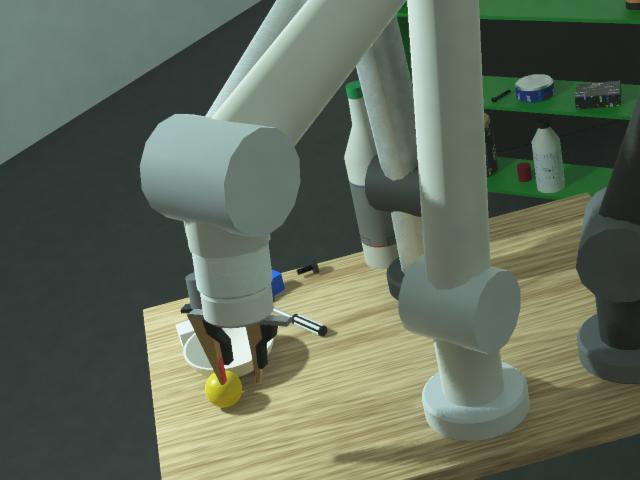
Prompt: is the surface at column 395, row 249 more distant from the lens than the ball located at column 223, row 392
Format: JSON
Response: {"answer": true}

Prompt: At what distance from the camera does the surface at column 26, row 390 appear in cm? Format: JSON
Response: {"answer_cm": 334}

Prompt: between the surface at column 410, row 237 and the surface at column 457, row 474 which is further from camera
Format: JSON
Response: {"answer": "surface at column 410, row 237"}

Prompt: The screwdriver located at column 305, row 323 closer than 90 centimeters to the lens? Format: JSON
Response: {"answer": false}

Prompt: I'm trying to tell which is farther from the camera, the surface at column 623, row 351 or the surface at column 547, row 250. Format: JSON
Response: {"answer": "surface at column 547, row 250"}

